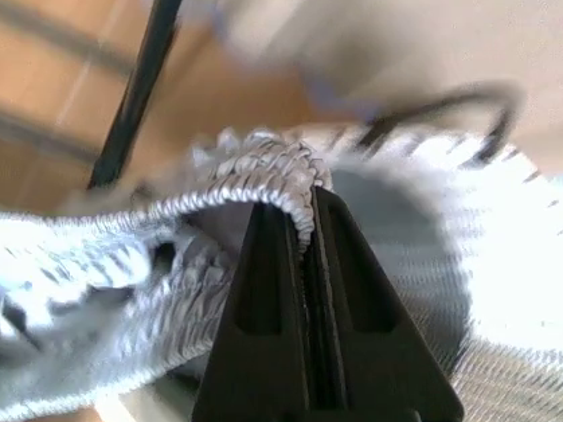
Please tell me whether the surface at (7, 170) or the surface at (225, 116) is farther from the camera.
Answer: The surface at (225, 116)
What's the range from the camera to the surface at (14, 141)?
Answer: 605 millimetres
Find the distance between the surface at (7, 22) and the camera.
Answer: 598 millimetres
